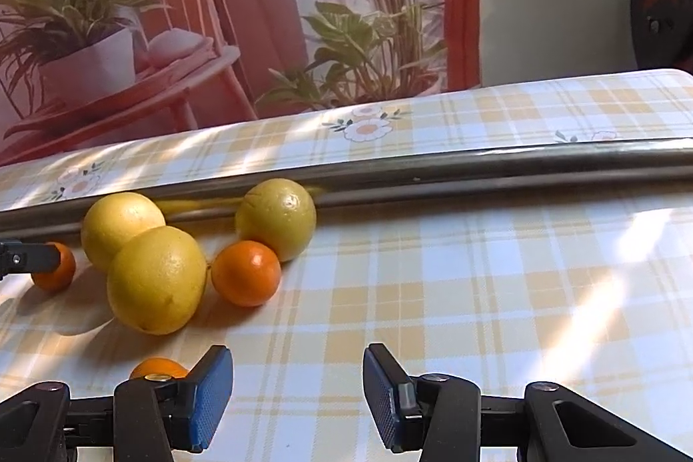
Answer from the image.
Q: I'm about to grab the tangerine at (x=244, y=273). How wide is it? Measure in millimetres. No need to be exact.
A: About 36 mm
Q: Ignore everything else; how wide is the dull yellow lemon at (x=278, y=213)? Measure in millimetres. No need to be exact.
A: About 43 mm
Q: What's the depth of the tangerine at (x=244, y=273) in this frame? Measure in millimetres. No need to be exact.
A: About 256 mm
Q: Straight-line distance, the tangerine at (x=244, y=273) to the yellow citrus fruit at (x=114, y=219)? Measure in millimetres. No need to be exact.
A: About 92 mm
